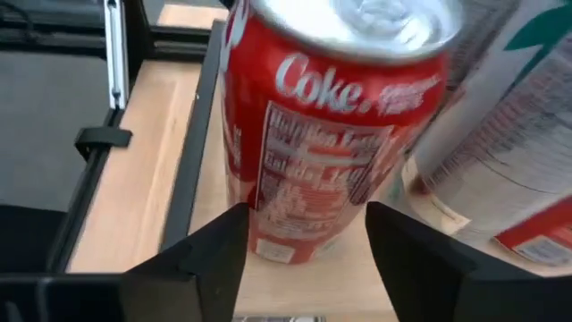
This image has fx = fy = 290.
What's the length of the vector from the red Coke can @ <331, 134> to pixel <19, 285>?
~61 mm
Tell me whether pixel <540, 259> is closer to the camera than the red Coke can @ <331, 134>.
No
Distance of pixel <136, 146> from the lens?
~357 mm
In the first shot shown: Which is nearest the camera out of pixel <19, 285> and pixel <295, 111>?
Pixel <19, 285>
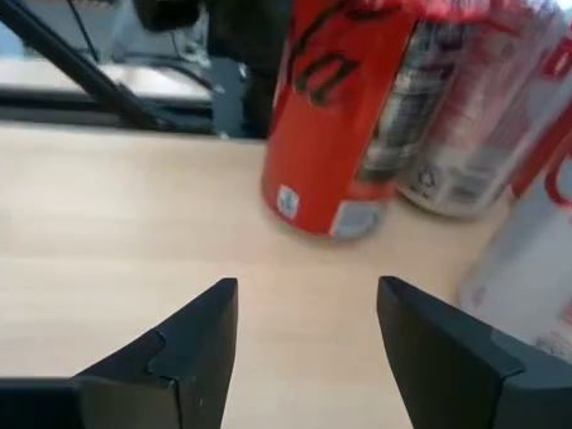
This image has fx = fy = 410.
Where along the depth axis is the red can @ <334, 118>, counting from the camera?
~150 mm
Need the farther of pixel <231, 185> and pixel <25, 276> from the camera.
Pixel <231, 185>
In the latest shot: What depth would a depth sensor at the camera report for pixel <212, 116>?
~486 mm
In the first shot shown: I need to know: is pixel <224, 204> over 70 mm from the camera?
Yes
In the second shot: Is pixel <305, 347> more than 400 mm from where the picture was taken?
No
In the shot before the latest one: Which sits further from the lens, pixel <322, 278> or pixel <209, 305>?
Pixel <322, 278>
